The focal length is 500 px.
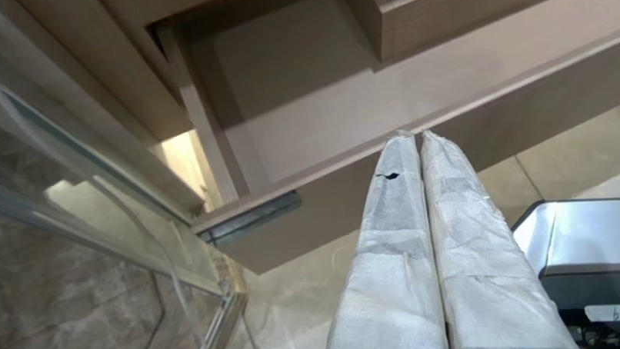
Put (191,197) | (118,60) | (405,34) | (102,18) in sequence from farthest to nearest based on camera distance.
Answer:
(191,197)
(405,34)
(118,60)
(102,18)

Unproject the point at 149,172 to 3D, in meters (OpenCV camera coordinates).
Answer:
(-0.230, -0.002, 0.758)

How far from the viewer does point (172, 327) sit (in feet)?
2.880

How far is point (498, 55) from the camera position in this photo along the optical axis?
2.368ft

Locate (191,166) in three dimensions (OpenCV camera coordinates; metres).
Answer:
(-0.210, -0.014, 0.932)

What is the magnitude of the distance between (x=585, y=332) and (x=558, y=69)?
0.361m

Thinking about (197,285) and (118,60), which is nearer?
(118,60)

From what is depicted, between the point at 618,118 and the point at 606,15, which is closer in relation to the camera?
the point at 606,15

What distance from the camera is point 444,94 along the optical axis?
0.708m

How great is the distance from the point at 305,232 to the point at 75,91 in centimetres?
29.4

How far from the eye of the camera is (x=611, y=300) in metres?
0.595

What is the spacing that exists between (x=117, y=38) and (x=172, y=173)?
0.261 metres

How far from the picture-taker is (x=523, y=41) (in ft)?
2.379

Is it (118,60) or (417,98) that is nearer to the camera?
(118,60)

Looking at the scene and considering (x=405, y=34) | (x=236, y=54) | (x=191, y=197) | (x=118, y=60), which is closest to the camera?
(x=118, y=60)

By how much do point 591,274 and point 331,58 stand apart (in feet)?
1.571

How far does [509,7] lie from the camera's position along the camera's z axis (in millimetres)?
731

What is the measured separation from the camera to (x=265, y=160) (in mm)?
705

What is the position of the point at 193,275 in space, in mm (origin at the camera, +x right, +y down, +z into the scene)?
(-166, 149, 748)

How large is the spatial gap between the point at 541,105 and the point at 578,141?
17.24 inches

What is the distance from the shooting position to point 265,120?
28.54 inches

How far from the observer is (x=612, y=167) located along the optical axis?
89.4cm

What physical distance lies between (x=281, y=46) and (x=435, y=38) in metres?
0.234
